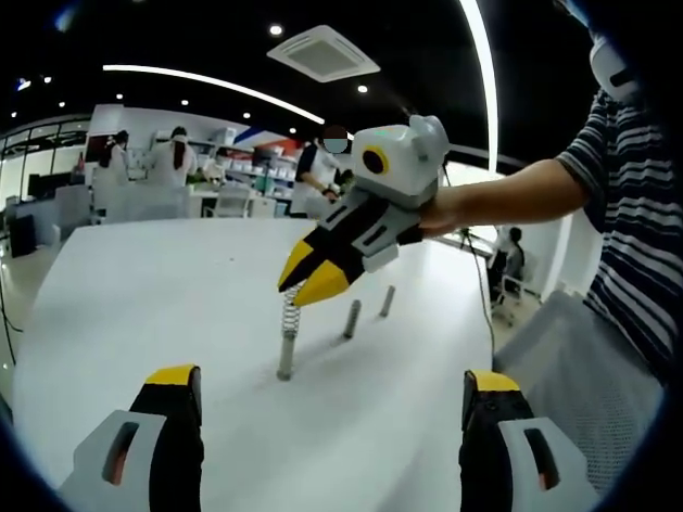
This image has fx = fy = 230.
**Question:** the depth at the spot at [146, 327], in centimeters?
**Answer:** 20.9 centimeters

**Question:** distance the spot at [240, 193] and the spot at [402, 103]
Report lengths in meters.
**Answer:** 3.022 meters

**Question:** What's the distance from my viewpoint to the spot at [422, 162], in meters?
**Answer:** 0.169 meters

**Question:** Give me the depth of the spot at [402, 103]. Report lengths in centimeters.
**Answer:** 323.1 centimeters

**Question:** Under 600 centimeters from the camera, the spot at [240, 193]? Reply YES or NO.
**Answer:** YES

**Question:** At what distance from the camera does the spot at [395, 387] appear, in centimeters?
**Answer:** 23.1 centimeters

